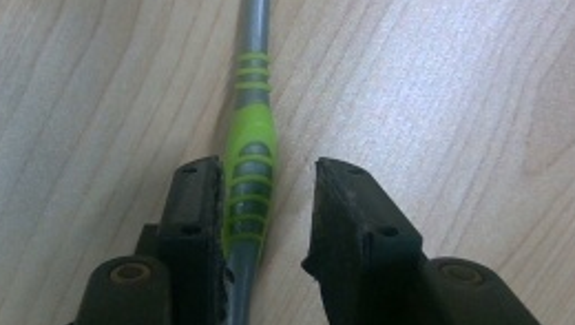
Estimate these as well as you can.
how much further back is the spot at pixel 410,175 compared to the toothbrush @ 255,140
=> 3.2 cm
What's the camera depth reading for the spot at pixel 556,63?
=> 13.3 cm
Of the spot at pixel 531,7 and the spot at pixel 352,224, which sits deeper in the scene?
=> The spot at pixel 531,7
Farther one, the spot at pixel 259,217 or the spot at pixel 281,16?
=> The spot at pixel 281,16
